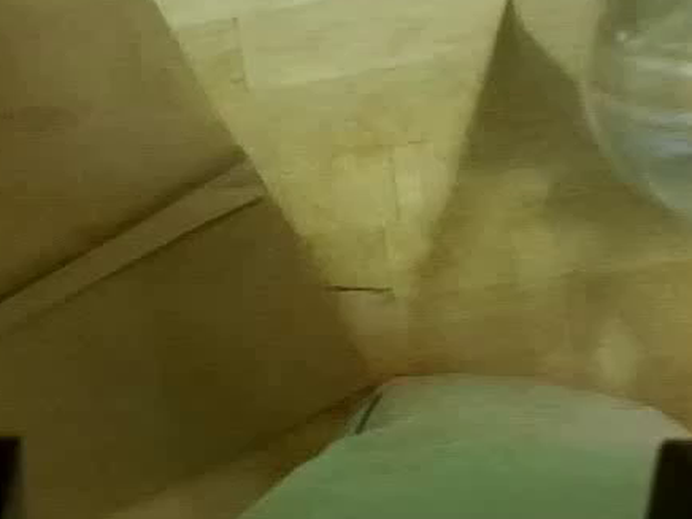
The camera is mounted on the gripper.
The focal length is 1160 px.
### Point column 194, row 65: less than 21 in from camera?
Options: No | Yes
Yes

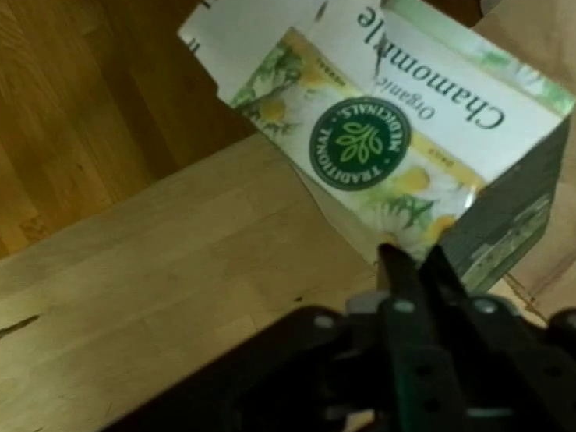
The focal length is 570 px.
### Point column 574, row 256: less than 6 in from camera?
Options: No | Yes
No

